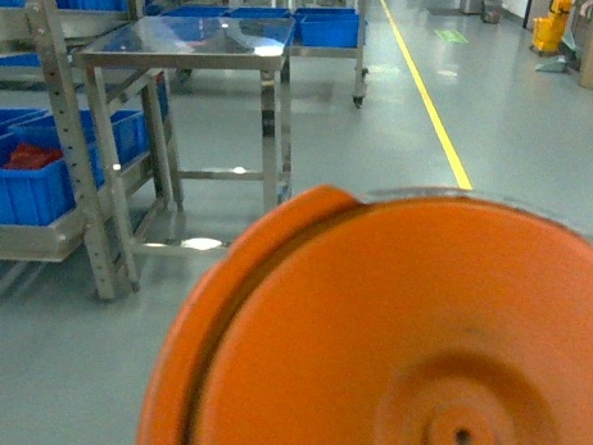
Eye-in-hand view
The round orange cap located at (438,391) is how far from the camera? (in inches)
2.9 inches
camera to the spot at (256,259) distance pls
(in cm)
8.1 centimetres
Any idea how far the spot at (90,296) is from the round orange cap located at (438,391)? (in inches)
71.0 inches
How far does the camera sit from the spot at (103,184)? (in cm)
173.7 centimetres
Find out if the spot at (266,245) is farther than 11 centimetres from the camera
Nope
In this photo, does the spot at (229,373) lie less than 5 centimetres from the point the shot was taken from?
Nope
